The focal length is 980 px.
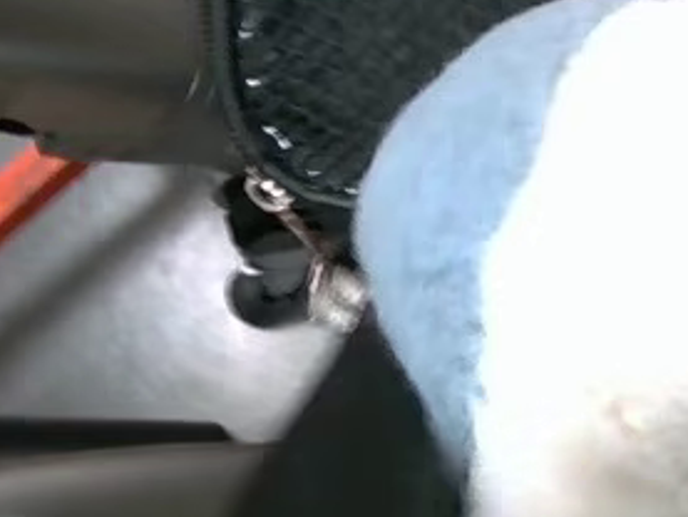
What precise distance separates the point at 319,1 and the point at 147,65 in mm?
258

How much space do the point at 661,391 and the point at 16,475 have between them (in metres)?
0.280

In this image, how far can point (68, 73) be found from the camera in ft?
1.306

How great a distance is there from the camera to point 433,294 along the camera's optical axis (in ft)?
0.227

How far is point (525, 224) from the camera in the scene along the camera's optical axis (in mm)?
65

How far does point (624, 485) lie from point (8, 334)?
3.478 ft

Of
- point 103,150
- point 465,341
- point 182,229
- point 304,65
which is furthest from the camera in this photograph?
point 182,229

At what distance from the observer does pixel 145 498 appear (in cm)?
32.1

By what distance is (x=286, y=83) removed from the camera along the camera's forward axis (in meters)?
0.170

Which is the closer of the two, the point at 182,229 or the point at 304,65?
the point at 304,65

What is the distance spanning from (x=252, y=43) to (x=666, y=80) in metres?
0.114

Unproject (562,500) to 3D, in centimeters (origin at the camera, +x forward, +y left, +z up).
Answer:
(6.1, -1.4, -1.5)

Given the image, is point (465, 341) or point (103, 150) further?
point (103, 150)

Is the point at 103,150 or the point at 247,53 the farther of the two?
the point at 103,150

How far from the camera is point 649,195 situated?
0.206 ft

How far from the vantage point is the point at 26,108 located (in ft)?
1.347

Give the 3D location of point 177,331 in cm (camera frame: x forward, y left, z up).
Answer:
(100.8, 16.0, -7.1)

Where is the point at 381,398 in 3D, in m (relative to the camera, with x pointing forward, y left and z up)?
(0.069, -0.003, -0.010)

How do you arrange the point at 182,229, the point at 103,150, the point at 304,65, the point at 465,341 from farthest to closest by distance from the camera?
the point at 182,229
the point at 103,150
the point at 304,65
the point at 465,341

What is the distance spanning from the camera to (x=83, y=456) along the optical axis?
1.105ft

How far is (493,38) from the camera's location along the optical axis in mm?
80

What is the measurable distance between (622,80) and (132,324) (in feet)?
3.222
